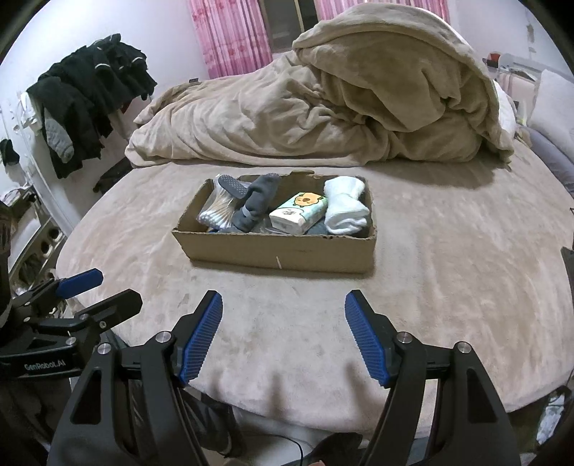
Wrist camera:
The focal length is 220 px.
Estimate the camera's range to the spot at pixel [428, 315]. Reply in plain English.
Roughly 0.197 m.
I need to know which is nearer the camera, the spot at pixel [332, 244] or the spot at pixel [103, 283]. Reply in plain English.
It's the spot at pixel [332, 244].
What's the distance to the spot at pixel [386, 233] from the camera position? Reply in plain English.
0.297 m or so.
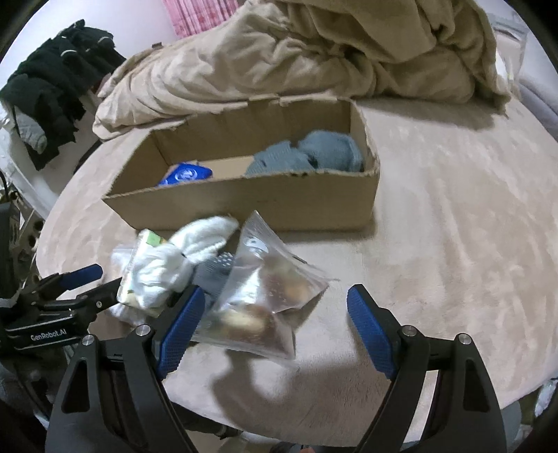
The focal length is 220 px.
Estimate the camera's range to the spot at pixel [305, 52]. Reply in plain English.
Roughly 0.287 m.
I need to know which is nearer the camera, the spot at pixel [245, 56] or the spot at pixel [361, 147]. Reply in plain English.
It's the spot at pixel [361, 147].
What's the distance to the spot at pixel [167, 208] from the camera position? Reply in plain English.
0.171 m or so.
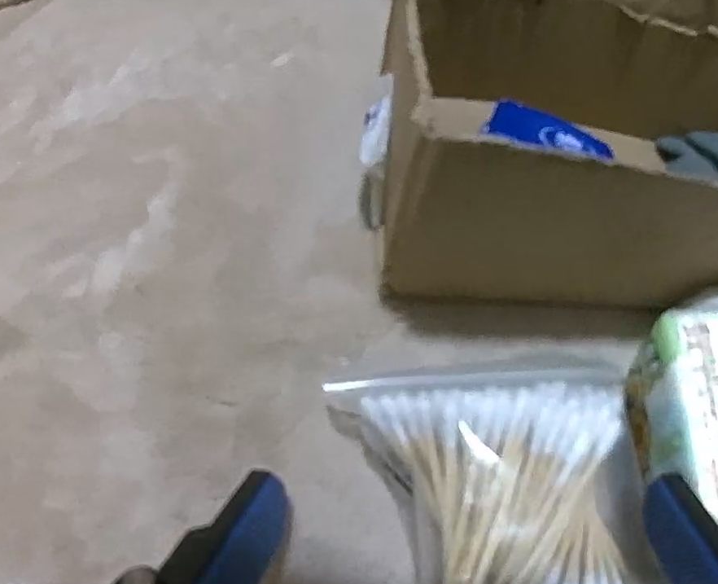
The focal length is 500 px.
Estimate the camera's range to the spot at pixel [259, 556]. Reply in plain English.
Roughly 0.095 m.
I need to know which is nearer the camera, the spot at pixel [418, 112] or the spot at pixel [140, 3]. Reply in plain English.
It's the spot at pixel [418, 112].
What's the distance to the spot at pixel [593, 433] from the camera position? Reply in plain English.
0.108 m or so.
